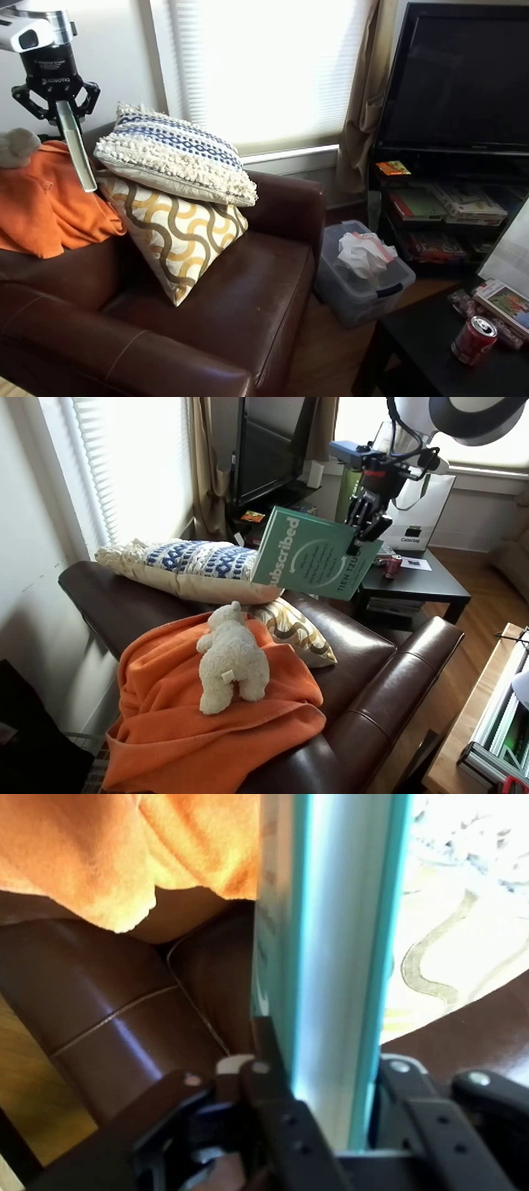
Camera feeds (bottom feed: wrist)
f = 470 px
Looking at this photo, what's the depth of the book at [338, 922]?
Estimated at 10.7cm.

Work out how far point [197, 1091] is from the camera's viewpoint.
Close to 11.3cm.

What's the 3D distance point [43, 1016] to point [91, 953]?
approx 9.3cm

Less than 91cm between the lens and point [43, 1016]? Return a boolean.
True

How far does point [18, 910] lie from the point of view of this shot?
It's about 45.9cm away.

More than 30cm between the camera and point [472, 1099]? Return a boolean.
False

